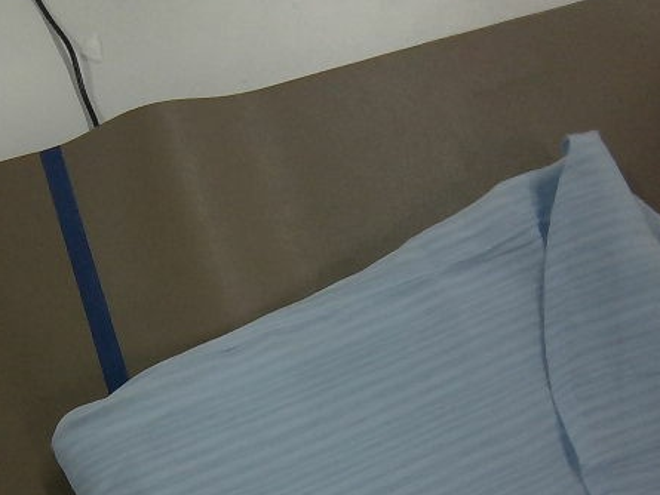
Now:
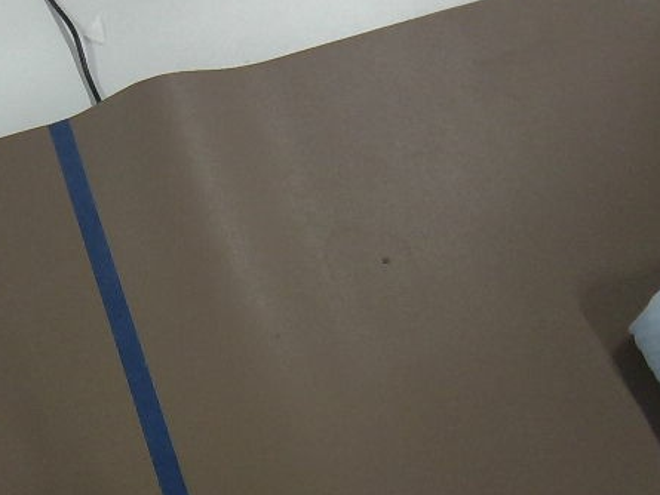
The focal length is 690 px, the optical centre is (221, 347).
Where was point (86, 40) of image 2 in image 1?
[83, 58]
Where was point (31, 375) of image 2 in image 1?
[18, 407]
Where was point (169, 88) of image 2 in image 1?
[163, 115]
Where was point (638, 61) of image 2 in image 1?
[638, 94]
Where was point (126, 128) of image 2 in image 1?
[119, 155]
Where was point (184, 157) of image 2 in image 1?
[177, 186]
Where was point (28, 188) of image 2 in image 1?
[19, 216]
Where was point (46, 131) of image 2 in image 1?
[38, 157]
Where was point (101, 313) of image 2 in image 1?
[90, 344]
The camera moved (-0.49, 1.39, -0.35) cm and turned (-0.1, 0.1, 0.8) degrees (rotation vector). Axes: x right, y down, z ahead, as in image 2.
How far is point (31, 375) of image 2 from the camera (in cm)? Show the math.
In image 1: (18, 407)
Lens distortion: small
With the camera's turn undone = (18, 407) rotated by (0.1, -0.1, -0.8) degrees = (18, 409)
Disparity in y = 409 - 375 = 34 px
Pixels from centre = 409 - 347 = 62 px
Depth = (focal length * move down - pixels from centre * move ahead) / disparity = (690 * 1.39 - 62 * (-0.35)) / 34 = (959.1 - (-21.7)) / 34 = 980.8 / 34 = 28.8 cm
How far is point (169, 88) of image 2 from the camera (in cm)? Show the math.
In image 1: (163, 115)
Lens distortion: small
With the camera's turn undone = (163, 115) rotated by (0.1, -0.1, -0.8) degrees = (159, 114)
Disparity in y = 114 - 88 = 26 px
Pixels from centre = 114 - 347 = -233 px
Depth = (focal length * move down - pixels from centre * move ahead) / disparity = (690 * 1.39 - (-233) * (-0.35)) / 26 = (959.1 - 81.55) / 26 = 877.55 / 26 = 33.8 cm
